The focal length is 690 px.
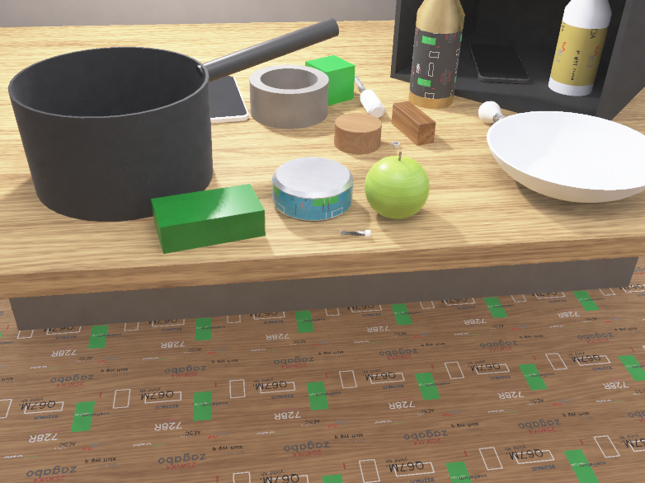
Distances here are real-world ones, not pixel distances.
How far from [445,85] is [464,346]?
79.8 cm

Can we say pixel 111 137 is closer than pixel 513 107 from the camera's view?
Yes

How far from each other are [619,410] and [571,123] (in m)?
0.825

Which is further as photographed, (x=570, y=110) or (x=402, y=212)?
(x=570, y=110)

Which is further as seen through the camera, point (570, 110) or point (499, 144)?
point (570, 110)

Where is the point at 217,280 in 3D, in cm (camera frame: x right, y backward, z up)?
(-10.1, -66.0, -3.8)

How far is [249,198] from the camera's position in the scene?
68.3 centimetres

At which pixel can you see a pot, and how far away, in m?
(129, 146), 0.654 m

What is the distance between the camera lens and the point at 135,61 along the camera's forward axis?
801 millimetres

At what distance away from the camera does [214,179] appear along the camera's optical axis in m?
0.775

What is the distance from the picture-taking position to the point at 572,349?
1573 mm

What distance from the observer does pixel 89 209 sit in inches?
27.14

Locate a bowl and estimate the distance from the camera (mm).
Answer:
[572,156], 831 mm

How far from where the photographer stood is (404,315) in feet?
5.447

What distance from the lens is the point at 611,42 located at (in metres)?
1.091

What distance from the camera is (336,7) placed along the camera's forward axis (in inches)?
49.91

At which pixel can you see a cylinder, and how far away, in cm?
[357,133], 81.7 cm

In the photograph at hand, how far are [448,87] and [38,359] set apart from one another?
1.084m

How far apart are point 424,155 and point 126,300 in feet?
3.175

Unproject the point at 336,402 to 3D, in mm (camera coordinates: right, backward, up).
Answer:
(28, -1424, -334)
